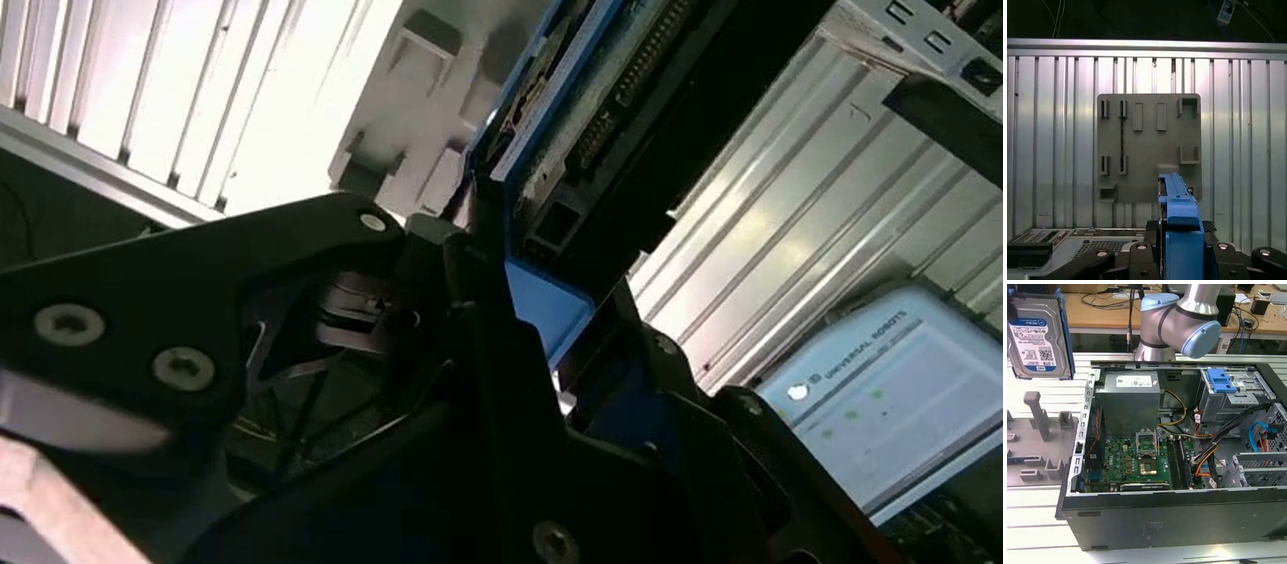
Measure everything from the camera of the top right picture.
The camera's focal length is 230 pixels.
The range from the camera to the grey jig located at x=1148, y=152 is forty-six centimetres.
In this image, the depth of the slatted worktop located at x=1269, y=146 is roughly forty-seven centimetres.
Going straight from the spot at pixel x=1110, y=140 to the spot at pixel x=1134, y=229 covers eighteen centimetres.
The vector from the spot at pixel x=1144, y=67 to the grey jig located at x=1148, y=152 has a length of seventeen centimetres.
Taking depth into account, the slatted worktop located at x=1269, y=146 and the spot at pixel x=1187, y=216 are forty-one centimetres apart.
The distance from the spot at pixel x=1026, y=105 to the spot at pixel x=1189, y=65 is thirty-four centimetres.
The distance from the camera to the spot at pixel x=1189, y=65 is forty-eight centimetres.
